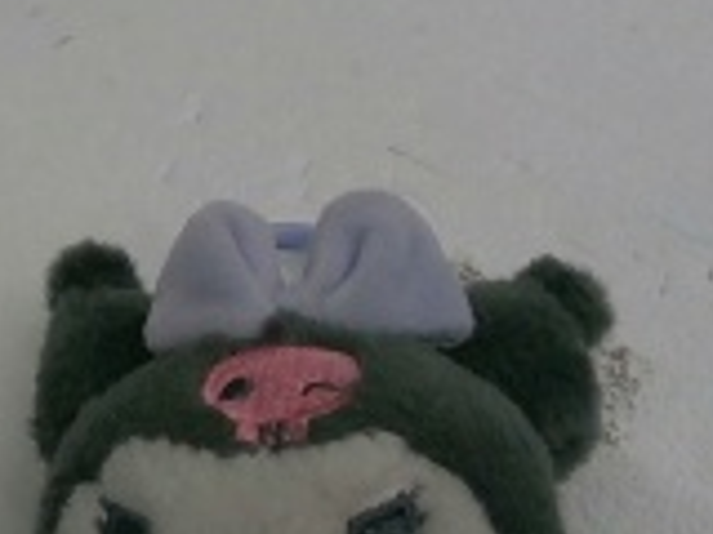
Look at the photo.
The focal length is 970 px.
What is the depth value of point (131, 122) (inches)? around 8.3 inches
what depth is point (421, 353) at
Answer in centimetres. around 11.8 centimetres
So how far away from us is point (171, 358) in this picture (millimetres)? around 121 millimetres
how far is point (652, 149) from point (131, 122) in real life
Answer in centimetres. around 11.1 centimetres
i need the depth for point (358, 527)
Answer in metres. around 0.099 metres
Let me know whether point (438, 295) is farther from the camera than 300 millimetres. no
